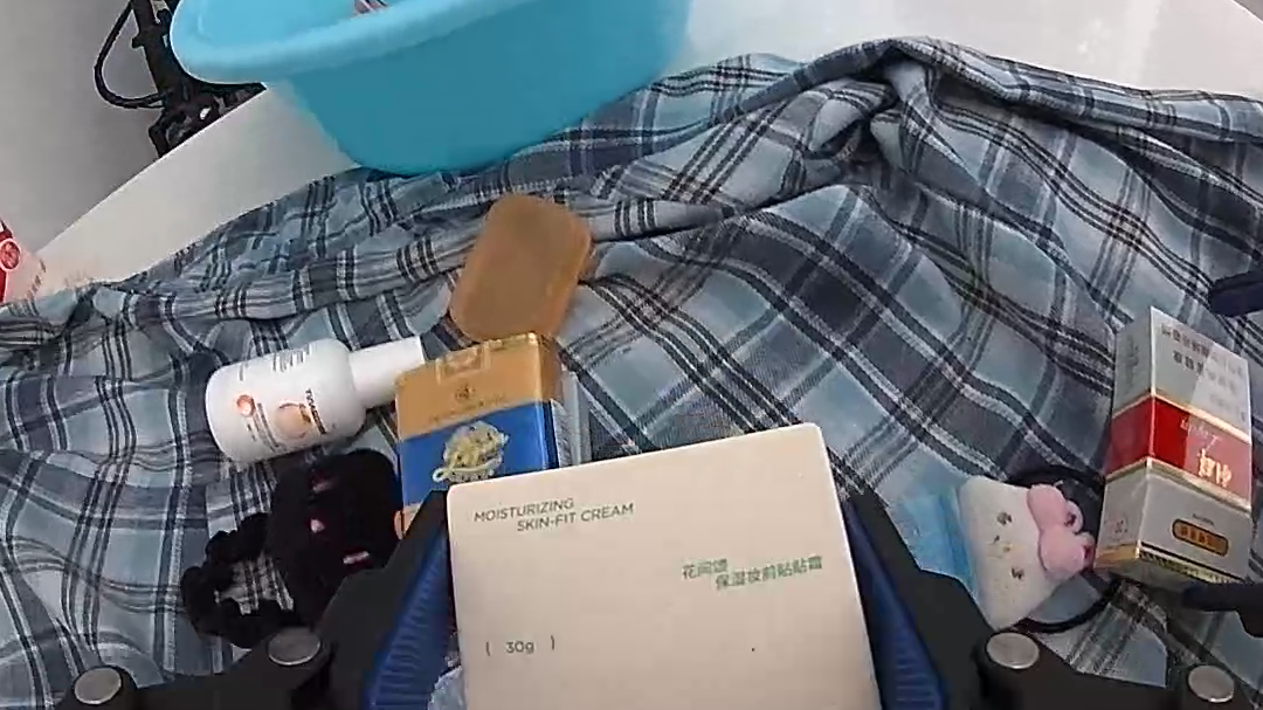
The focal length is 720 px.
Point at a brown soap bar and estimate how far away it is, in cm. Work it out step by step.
Position in the image: (526, 267)
Opposite edges: (469, 253), (573, 299)
Apparent span = sqrt((573 - 469)**2 + (299 - 253)**2) = 114 px
Real span ~ 4.4 cm
Depth = focal length * real span / apparent span = 720 * 4.4 / 114 = 27.8 cm
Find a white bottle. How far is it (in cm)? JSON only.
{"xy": [292, 401], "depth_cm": 23.7}
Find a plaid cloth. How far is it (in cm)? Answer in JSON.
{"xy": [889, 255], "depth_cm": 25.0}
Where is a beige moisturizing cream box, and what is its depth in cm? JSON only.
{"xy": [667, 629], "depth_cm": 9.3}
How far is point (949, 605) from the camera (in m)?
0.083
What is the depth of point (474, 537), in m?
0.102
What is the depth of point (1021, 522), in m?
0.185
